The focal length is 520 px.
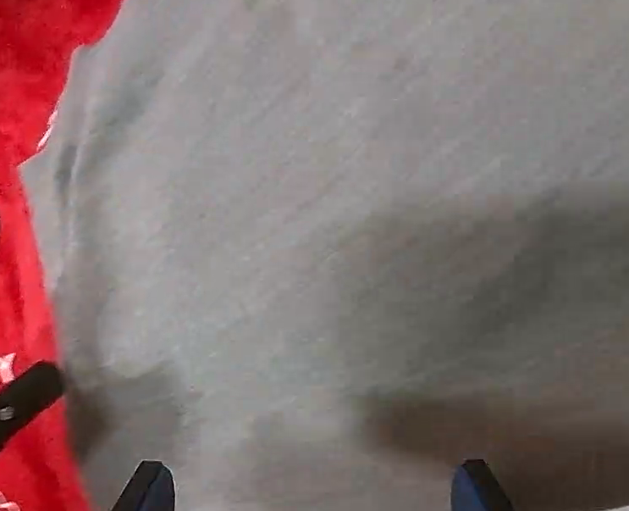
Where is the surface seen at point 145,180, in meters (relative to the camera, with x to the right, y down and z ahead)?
(-0.071, -0.033, 0.213)

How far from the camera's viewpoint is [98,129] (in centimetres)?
24.1

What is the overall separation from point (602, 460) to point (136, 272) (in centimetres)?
18.6

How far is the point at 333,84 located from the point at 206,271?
0.262ft

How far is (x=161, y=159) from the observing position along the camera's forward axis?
207 millimetres

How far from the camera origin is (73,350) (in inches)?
9.51

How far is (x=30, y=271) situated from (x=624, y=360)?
14.51 inches

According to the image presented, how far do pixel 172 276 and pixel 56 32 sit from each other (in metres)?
0.209

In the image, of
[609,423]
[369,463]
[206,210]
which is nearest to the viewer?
[609,423]

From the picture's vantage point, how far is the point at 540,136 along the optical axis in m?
0.116

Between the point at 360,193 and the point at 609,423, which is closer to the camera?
the point at 609,423

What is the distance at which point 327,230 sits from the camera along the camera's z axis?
0.154 m

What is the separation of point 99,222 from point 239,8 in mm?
118

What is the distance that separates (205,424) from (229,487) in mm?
26

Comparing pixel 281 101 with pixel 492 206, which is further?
pixel 281 101

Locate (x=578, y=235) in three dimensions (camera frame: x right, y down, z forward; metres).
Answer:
(0.060, -0.006, 0.109)

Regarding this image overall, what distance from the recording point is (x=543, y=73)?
0.379 feet

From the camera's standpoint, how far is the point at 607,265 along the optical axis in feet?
0.343

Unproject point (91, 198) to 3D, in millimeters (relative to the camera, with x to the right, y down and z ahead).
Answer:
(-109, -31, 241)

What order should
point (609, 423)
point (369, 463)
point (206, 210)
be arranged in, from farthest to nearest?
point (206, 210)
point (369, 463)
point (609, 423)

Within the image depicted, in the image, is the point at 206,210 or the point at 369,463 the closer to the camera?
the point at 369,463

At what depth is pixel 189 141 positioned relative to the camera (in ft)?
0.645

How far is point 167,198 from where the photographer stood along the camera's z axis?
0.665 ft
